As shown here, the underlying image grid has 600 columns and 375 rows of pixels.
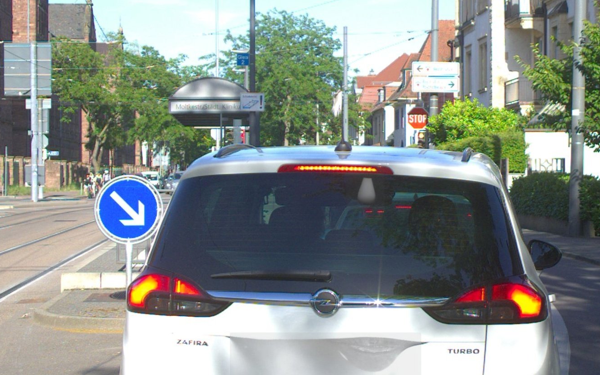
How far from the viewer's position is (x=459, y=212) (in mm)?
5790

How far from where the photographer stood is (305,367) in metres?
5.96

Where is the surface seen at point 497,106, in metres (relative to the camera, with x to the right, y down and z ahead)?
(7.59, -3.09, 59.55)

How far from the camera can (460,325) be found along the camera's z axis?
577 cm

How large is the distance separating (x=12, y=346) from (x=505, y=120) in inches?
1766

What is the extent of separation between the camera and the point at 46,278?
22194 mm

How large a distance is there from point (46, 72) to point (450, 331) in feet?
215

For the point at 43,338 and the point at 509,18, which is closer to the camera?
the point at 43,338

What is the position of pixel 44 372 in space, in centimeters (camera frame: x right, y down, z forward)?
(-191, 138, 1164)

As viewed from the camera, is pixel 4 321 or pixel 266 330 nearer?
pixel 266 330

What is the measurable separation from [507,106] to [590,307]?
138 feet

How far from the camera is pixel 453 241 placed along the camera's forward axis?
19.2 feet

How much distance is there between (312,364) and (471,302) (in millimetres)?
639

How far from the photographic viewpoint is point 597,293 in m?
20.0

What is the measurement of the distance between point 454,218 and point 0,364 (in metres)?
7.11

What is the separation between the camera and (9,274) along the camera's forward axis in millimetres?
22486

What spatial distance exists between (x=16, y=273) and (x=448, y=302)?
17728 millimetres

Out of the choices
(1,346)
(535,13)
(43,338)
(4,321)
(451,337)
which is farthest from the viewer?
(535,13)

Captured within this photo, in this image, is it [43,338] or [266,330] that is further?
[43,338]

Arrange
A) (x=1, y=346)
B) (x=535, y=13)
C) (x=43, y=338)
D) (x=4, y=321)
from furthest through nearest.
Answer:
(x=535, y=13) > (x=4, y=321) > (x=43, y=338) > (x=1, y=346)

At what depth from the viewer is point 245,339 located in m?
5.83

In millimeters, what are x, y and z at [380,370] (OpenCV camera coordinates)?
(304, 682, 5824)

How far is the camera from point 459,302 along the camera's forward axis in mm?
5809
